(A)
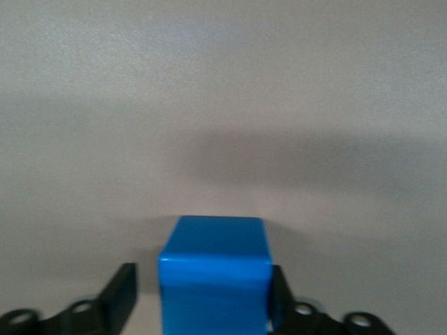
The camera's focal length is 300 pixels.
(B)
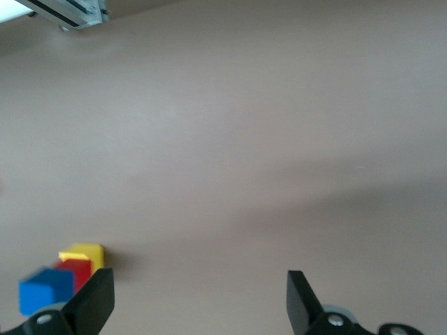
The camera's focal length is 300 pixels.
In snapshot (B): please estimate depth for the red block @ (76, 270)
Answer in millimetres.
roughly 461 mm
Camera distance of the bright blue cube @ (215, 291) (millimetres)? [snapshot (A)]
roughly 131 mm
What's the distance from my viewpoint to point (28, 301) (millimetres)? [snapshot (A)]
roughly 192 mm
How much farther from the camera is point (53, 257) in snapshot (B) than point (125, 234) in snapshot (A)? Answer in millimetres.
374 mm
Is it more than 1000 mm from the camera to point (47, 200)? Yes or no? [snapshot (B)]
no
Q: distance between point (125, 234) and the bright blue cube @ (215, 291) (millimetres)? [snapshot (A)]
roughly 76 mm
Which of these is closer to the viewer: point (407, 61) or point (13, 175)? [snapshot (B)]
point (407, 61)
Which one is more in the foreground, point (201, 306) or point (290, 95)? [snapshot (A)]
point (201, 306)
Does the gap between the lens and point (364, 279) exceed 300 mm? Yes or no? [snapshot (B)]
yes
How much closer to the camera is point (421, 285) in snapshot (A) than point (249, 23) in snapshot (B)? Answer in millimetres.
284 mm
